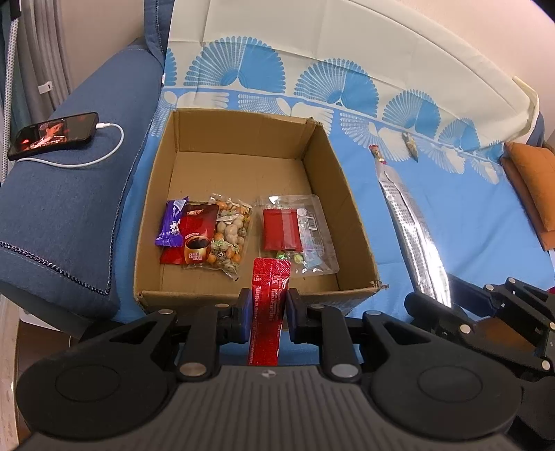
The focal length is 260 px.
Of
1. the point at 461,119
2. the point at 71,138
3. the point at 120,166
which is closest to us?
the point at 71,138

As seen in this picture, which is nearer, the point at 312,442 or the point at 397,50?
the point at 312,442

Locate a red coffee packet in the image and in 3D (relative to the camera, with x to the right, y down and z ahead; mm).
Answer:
[194,236], at (-106, 6, 350)

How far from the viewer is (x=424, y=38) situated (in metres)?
0.519

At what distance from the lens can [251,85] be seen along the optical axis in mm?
579

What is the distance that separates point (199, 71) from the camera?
541 mm

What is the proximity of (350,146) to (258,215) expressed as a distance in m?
0.368

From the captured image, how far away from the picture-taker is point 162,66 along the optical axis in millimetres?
519

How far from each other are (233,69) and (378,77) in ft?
1.378

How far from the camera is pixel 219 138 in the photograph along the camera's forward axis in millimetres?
457

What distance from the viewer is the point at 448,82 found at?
61.8 cm

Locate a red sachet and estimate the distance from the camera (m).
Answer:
[269, 305], 0.149 m

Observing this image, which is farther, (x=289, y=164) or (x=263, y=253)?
(x=289, y=164)

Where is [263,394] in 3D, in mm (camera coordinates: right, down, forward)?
(-2, 37, 51)

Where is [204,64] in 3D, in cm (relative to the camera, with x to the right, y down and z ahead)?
(-16.7, -42.1, 53.5)

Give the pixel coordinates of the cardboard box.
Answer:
(199, 299)

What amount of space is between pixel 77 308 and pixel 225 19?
67.6cm

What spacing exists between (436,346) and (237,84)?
26.16 inches

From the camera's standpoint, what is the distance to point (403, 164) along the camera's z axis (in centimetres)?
64.1

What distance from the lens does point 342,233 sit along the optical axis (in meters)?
0.370

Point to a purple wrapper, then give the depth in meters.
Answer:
(172,222), 0.328 meters
